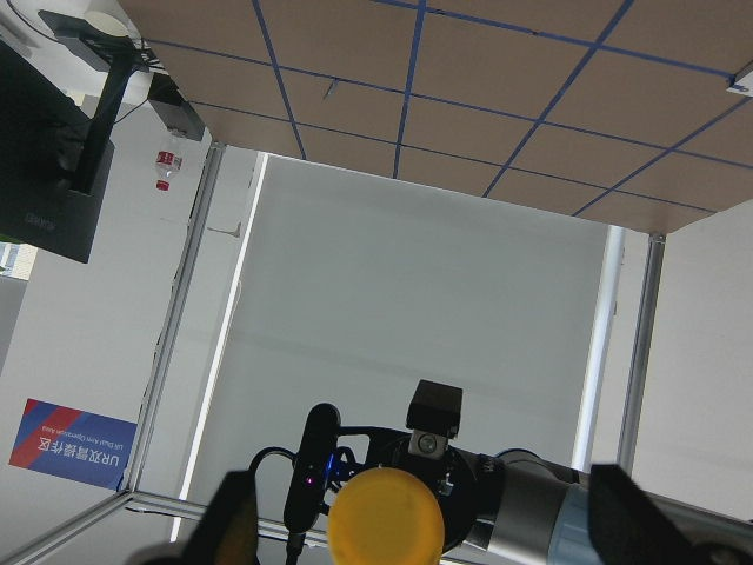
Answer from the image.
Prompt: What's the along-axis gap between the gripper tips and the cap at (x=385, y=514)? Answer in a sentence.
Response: Along the tool axis, the cap at (x=385, y=514) sits beyond the tool tip by 3.2cm.

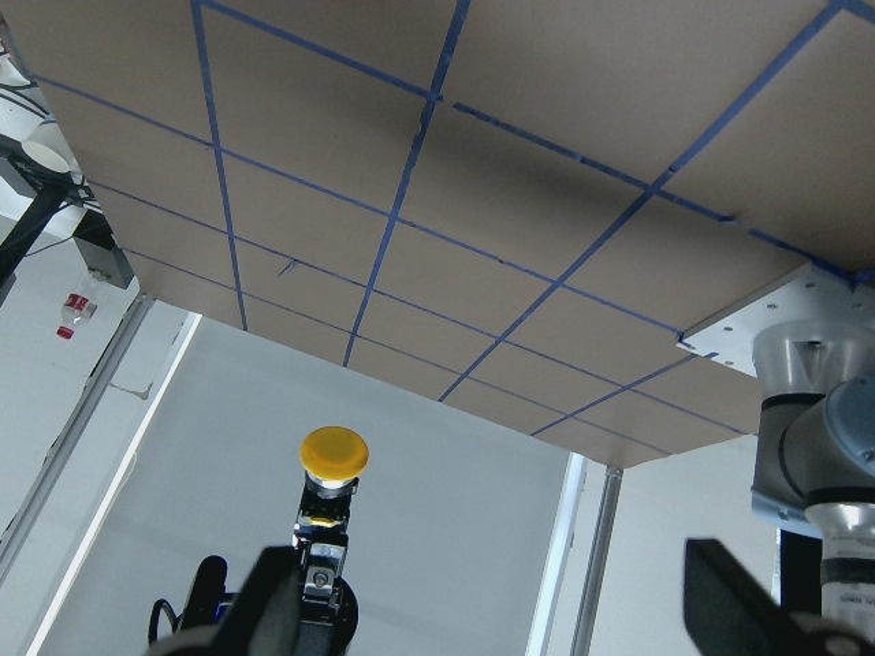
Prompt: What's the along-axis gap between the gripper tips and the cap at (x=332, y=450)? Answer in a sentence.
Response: Along the tool axis, the cap at (x=332, y=450) sits beyond the tool tip by 25.4cm.

